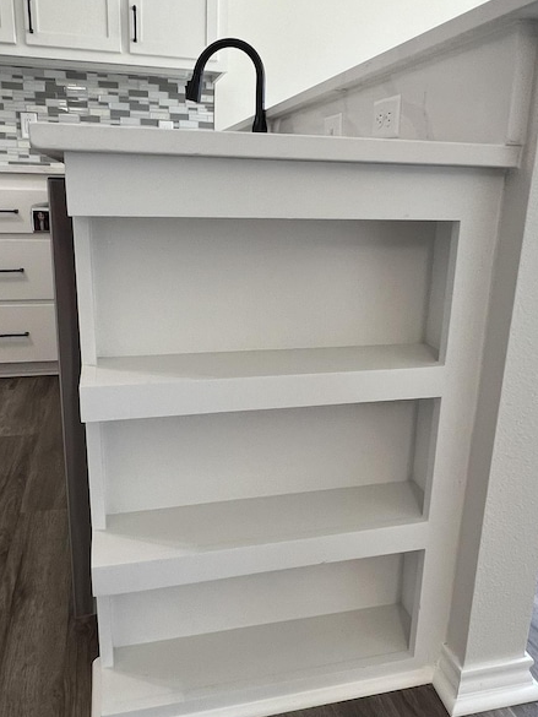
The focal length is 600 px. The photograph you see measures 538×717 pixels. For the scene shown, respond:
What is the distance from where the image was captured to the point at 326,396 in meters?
0.93

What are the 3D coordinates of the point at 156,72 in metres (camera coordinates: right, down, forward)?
(-0.54, -1.36, 2.87)

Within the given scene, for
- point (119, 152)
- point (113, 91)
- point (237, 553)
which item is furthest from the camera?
point (113, 91)

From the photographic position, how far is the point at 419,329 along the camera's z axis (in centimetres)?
109

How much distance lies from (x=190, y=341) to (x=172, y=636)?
0.56 m

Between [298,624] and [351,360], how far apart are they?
1.79 ft

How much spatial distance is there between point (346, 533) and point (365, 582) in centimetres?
25

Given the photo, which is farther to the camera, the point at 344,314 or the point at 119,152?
the point at 344,314

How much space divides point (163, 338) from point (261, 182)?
314 mm

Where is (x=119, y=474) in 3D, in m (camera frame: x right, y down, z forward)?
(-0.25, 0.20, 1.02)

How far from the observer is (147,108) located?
3.03 metres

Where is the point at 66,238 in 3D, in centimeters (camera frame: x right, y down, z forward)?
(-34, -20, 102)

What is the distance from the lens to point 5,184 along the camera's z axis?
8.48 ft

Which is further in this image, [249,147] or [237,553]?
[237,553]

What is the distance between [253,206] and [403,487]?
2.01 ft

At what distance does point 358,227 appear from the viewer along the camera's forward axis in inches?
40.0

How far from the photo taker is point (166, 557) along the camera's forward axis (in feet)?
3.04

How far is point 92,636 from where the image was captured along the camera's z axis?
4.00 ft

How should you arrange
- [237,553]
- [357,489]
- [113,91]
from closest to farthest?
1. [237,553]
2. [357,489]
3. [113,91]

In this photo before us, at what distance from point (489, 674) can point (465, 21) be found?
42.1 inches

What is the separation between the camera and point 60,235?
3.32 feet

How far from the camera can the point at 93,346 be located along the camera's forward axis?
2.96 feet

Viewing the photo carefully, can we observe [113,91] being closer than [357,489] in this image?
No
